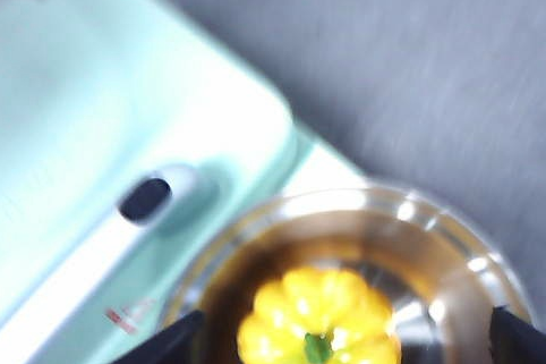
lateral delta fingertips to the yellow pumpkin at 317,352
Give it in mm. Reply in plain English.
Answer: 14 millimetres left to line up with the yellow pumpkin at 317,352.
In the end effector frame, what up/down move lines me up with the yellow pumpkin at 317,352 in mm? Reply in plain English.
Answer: About 74 millimetres down.
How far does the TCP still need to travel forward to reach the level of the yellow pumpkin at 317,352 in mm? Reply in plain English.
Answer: I'd say 86 millimetres.
